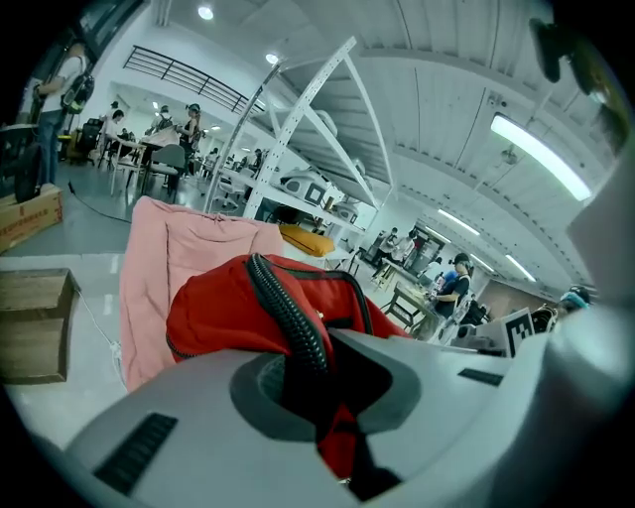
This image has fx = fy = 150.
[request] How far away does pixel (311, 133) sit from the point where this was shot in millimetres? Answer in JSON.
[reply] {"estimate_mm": 744}
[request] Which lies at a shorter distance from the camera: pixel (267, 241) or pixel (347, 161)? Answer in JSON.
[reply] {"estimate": "pixel (267, 241)"}
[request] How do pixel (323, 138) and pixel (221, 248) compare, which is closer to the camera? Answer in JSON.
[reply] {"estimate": "pixel (221, 248)"}
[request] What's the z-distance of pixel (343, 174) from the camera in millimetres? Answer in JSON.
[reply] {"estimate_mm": 1312}
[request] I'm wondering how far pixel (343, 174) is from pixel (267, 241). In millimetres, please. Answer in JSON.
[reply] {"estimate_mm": 1056}
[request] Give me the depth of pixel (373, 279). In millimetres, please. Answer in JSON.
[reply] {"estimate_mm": 3451}
